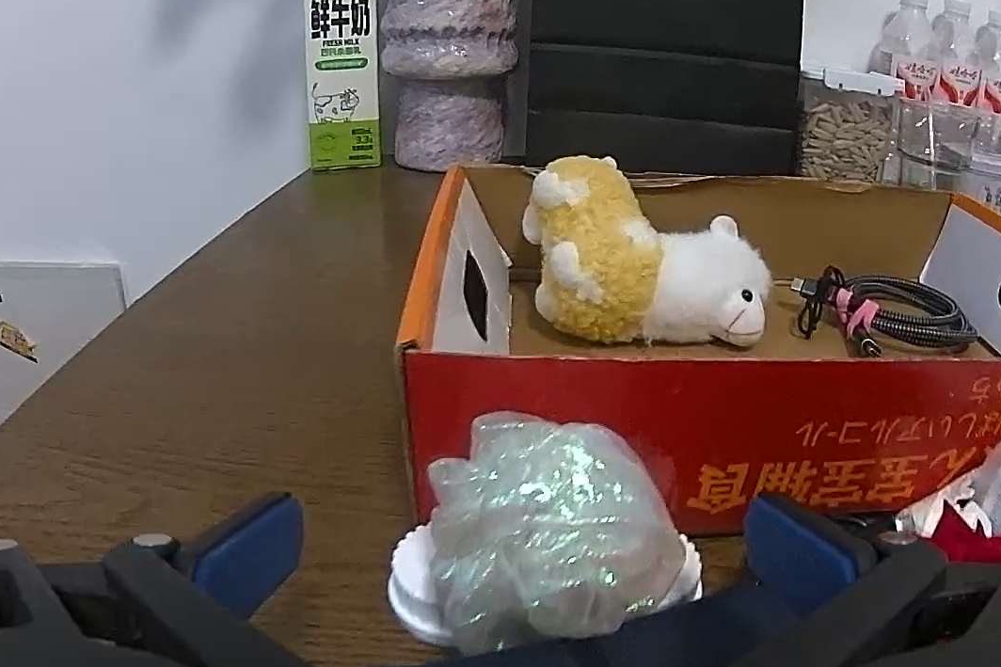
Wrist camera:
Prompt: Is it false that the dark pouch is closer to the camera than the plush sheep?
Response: no

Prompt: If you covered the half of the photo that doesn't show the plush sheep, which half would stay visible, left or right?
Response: right

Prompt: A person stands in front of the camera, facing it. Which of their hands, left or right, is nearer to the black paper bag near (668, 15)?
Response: left

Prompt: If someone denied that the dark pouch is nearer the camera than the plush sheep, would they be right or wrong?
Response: wrong

